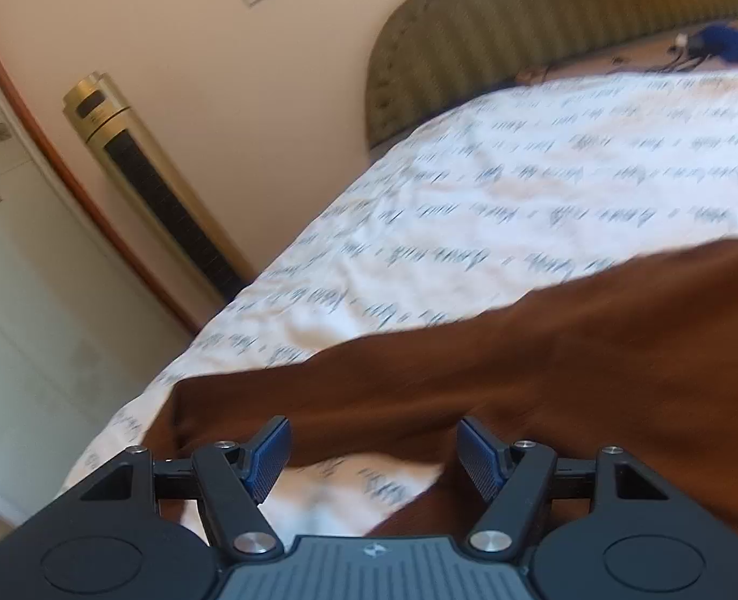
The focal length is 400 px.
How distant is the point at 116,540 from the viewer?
4.7 cm

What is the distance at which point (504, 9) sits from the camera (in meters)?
0.761

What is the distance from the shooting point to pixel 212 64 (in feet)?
2.623

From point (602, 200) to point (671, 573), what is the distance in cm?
32.3

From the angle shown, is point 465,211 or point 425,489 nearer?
point 425,489

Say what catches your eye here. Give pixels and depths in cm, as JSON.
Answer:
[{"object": "olive striped headboard", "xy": [541, 29], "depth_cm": 78.9}, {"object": "brown garment", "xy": [541, 373], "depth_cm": 19.8}, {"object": "gold tower fan", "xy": [110, 126], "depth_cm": 64.6}, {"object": "bedsheet", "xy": [487, 185], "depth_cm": 37.7}]

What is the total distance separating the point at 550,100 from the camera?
46.6cm

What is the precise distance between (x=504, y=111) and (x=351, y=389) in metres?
0.448

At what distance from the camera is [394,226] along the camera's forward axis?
39.5 centimetres

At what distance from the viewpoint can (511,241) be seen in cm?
30.5

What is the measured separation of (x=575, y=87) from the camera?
45.9 cm

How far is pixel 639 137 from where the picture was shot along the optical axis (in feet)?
1.060

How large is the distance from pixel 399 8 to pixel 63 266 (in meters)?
1.005

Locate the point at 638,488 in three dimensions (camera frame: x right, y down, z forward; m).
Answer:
(0.061, 0.041, 0.068)

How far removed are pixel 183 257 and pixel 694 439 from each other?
2.946 ft

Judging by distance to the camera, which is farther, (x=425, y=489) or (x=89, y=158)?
(x=89, y=158)

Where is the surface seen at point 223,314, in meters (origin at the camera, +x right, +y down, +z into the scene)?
(-0.182, 0.016, 0.481)

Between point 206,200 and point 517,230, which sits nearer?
point 517,230
